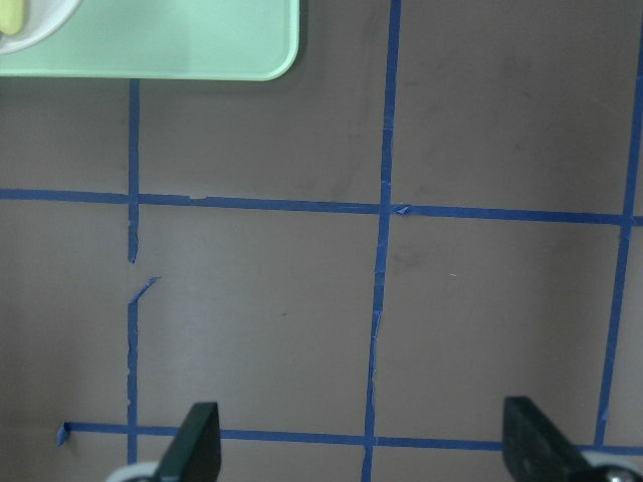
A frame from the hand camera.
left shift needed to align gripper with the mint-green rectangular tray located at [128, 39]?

yes

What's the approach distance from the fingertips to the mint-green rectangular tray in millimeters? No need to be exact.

295

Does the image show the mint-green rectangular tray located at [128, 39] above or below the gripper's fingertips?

above

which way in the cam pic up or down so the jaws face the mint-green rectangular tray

up

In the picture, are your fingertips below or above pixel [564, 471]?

above

